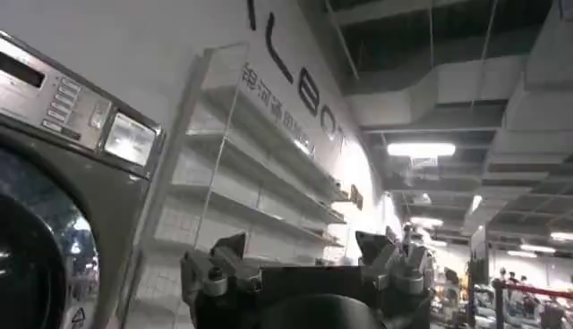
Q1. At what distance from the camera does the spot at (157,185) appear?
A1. Approximately 5.7 feet.

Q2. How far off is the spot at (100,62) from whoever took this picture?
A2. Around 4.7 feet.

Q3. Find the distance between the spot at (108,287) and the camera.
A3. Estimated at 1.9 feet.

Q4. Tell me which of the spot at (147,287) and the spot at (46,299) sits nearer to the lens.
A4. The spot at (46,299).

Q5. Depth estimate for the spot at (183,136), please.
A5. It's 6.0 feet away.

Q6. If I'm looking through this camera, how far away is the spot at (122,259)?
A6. The depth is 2.0 feet.

